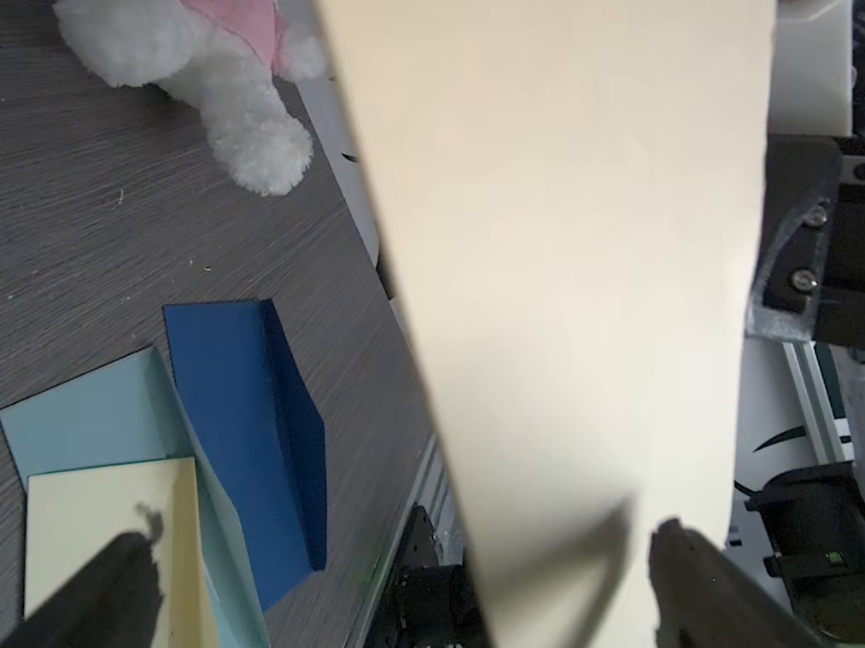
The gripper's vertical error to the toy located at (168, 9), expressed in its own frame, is 44 mm up.
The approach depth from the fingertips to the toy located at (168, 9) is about 350 mm.
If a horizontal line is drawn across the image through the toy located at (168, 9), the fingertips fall below it.
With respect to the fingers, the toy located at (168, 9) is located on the left.
